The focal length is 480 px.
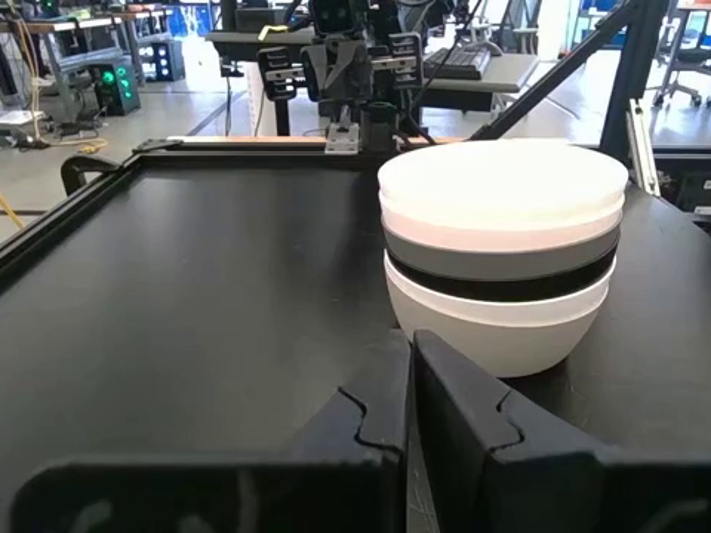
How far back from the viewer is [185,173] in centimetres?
72.6

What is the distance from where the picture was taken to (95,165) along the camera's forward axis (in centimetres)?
67.5

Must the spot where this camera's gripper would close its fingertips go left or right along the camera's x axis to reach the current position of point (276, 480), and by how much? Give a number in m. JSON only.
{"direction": "left", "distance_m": 0.019}

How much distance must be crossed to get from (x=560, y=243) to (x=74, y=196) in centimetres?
58.6

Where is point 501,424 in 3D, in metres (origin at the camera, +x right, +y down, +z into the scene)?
(0.019, 0.021, 0.063)

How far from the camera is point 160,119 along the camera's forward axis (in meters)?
4.30

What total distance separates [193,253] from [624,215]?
510 mm

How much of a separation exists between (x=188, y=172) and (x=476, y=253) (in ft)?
1.89

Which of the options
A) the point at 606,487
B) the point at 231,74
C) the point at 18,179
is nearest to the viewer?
the point at 606,487

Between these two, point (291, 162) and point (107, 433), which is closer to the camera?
point (107, 433)

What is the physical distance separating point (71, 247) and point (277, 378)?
32.3cm

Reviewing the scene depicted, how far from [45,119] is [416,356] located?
4.92 meters

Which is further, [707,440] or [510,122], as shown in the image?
[510,122]

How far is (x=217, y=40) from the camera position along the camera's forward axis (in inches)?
48.72

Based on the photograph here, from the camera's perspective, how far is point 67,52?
178.21 inches

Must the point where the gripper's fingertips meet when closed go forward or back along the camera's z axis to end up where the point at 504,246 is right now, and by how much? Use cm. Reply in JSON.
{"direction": "forward", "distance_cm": 15.8}

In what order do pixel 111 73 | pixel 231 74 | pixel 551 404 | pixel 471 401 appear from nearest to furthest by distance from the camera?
pixel 471 401, pixel 551 404, pixel 231 74, pixel 111 73

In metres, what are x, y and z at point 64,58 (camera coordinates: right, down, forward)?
(-2.619, -1.874, 4.352)

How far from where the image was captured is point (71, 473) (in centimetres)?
3.6

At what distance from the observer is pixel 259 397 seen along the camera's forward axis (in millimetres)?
328

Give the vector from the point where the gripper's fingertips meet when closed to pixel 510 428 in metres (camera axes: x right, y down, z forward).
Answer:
(0.008, 0.001, -0.047)

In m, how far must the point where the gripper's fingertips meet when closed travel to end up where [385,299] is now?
0.32

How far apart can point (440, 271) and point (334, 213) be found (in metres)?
0.32

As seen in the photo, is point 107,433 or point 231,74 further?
point 231,74

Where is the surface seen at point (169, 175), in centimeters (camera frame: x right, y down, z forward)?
(-27.6, -13.6, 72.0)

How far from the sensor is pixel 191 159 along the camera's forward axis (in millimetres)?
760

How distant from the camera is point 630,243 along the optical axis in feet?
1.70
